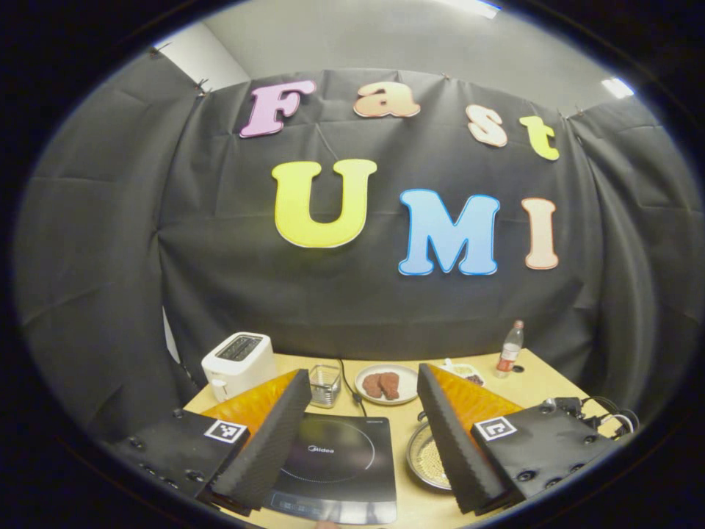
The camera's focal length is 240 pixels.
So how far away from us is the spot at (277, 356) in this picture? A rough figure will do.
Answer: 83 cm
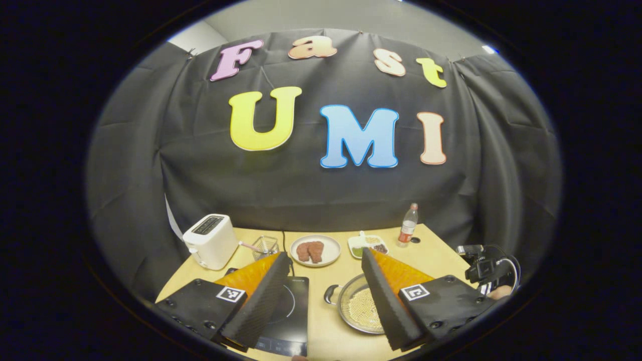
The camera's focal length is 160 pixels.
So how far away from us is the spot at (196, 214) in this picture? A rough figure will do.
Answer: 75 cm
